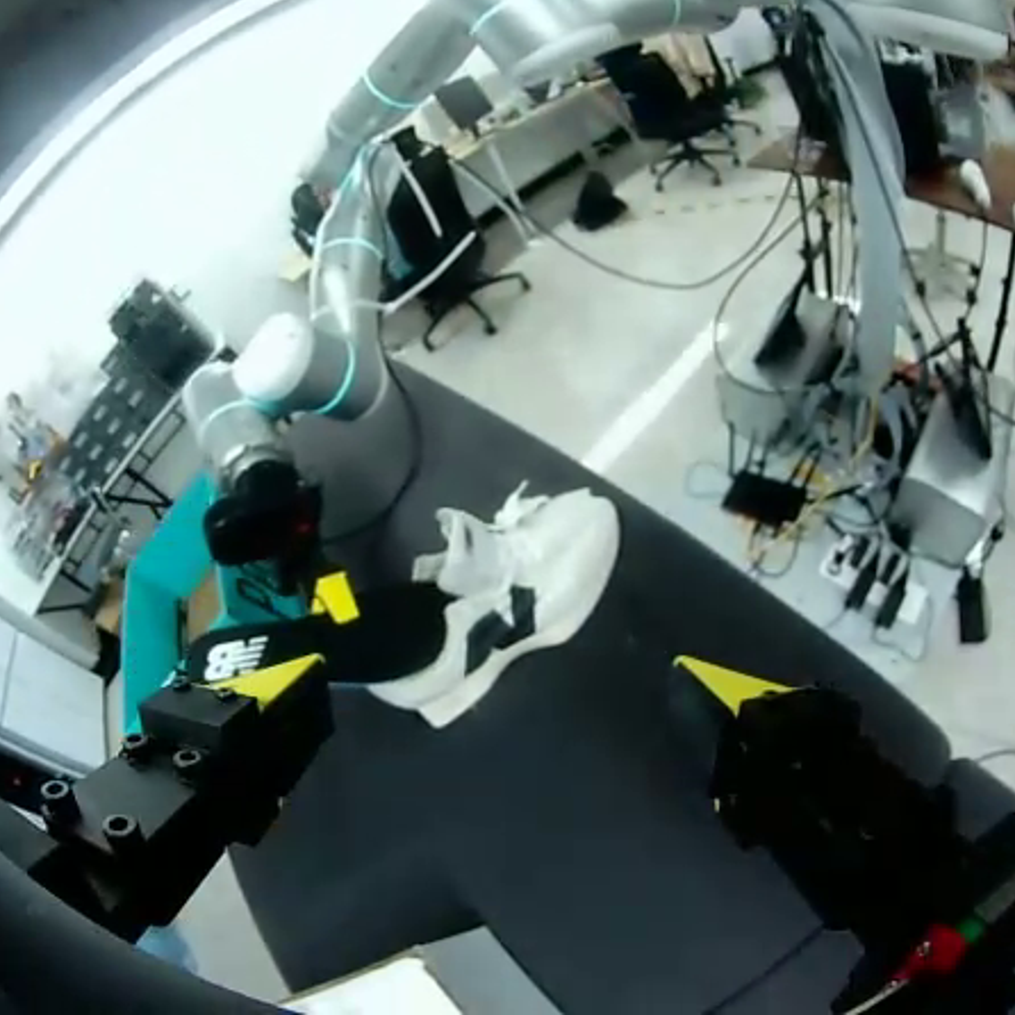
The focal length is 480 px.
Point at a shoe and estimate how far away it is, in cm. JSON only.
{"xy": [529, 572], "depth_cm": 42.3}
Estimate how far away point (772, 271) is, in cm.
170.4
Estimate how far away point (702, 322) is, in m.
1.724
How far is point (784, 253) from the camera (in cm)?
174.0
